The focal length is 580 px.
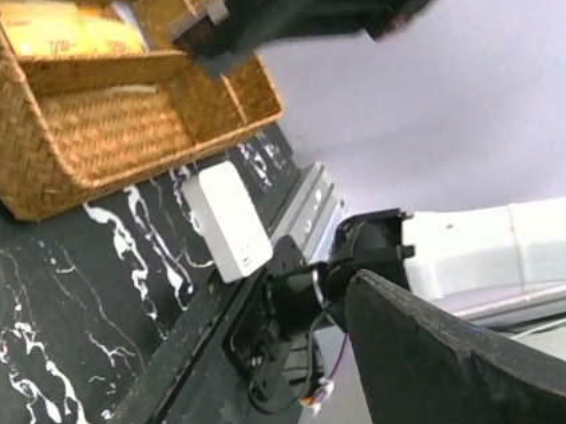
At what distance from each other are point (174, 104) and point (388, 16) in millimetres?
285

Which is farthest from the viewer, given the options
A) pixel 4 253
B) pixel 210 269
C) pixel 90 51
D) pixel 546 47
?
pixel 546 47

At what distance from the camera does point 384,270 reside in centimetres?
49.4

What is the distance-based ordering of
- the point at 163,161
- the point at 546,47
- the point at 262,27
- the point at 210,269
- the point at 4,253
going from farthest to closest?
the point at 546,47 → the point at 210,269 → the point at 163,161 → the point at 4,253 → the point at 262,27

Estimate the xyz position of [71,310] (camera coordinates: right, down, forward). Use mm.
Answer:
(-139, 66, 366)

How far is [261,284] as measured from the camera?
56.5cm

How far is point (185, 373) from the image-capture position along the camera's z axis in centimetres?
44.6

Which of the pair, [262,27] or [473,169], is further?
[473,169]

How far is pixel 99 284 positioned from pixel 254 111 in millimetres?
311

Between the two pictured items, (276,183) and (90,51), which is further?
(276,183)

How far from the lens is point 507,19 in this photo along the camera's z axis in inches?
26.91

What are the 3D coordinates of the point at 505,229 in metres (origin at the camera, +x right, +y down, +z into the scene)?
(0.169, 0.013, 0.483)

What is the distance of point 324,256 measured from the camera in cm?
73.7

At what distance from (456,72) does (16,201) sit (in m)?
0.553

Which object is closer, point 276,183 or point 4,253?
point 4,253

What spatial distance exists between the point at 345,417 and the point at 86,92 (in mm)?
430

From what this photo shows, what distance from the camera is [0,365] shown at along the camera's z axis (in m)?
0.307

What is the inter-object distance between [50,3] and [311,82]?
1.289ft

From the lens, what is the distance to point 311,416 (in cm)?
57.5

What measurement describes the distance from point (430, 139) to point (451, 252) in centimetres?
31.1

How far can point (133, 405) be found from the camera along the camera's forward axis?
0.387 meters

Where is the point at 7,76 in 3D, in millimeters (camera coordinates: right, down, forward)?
(-158, -78, 312)

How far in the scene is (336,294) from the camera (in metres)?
0.518
